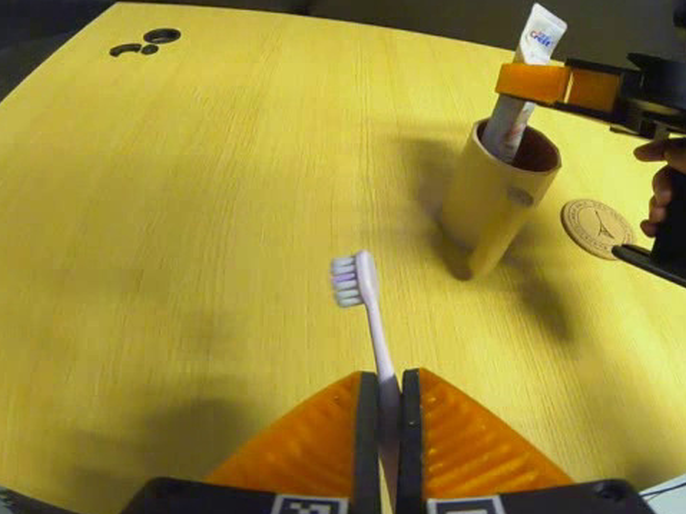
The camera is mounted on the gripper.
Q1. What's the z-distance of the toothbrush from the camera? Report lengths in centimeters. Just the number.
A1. 16.6

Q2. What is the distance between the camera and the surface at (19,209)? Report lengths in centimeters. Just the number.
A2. 33.3

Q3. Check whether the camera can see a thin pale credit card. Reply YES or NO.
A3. NO

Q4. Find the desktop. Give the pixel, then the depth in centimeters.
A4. (110,224), 34.7cm

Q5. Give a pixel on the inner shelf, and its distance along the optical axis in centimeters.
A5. not in frame

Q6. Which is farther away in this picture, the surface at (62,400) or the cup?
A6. cup

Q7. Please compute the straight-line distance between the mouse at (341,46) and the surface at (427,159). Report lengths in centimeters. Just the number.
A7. not found

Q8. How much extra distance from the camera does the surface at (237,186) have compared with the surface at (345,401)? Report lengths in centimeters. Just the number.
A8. 26.6

